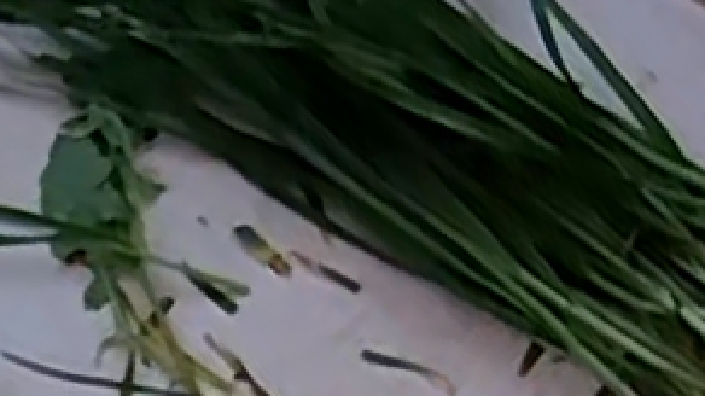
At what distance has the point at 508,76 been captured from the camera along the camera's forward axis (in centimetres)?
50.7

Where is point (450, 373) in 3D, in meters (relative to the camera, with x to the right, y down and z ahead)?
(0.035, 0.062, 0.493)

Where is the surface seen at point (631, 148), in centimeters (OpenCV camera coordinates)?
(10.2, -1.8, 49.8)

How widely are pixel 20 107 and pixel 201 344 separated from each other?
121 mm

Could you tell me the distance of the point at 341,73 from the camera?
50.4 cm

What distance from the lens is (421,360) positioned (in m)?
0.495

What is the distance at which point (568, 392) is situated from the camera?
48.5 cm

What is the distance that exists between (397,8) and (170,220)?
0.117 metres

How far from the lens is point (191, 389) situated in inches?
19.32

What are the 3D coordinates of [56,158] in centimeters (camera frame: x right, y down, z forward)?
(-11.2, -1.5, 52.7)

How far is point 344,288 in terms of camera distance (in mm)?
505

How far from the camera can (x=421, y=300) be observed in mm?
502

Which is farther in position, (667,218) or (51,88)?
(51,88)

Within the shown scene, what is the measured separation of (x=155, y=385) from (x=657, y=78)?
225 millimetres

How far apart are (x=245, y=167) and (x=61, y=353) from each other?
0.096 meters

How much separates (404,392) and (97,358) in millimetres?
110

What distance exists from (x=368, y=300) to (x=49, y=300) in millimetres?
115

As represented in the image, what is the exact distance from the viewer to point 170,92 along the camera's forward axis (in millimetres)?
527

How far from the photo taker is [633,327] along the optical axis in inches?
18.95
